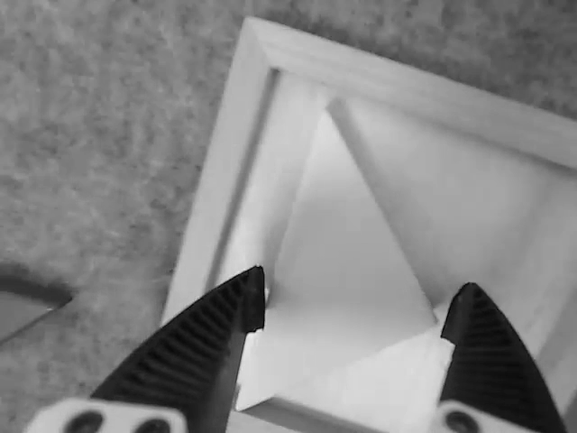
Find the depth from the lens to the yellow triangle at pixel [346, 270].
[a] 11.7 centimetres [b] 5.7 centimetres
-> [a] 11.7 centimetres
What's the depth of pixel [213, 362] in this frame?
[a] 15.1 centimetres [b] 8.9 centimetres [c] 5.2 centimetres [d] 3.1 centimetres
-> [b] 8.9 centimetres
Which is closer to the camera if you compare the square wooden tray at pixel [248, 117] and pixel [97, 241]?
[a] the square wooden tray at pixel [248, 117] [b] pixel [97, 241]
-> [a] the square wooden tray at pixel [248, 117]
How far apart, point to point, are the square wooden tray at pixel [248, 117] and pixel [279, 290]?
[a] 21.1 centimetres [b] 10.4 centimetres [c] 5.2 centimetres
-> [c] 5.2 centimetres
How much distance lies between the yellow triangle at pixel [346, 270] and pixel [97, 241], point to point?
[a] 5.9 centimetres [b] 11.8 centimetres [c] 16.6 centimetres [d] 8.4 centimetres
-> [d] 8.4 centimetres
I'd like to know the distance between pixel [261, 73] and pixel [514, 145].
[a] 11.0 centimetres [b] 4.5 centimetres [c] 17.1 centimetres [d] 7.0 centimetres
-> [d] 7.0 centimetres
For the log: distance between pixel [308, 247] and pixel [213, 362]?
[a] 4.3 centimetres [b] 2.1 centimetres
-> [a] 4.3 centimetres
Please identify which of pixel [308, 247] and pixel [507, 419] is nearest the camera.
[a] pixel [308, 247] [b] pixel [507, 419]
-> [b] pixel [507, 419]
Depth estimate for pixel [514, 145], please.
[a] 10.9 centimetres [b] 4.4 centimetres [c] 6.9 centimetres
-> [a] 10.9 centimetres
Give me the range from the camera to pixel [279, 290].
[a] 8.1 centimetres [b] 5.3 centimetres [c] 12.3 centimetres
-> [c] 12.3 centimetres
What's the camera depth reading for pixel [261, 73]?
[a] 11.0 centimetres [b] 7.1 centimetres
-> [a] 11.0 centimetres
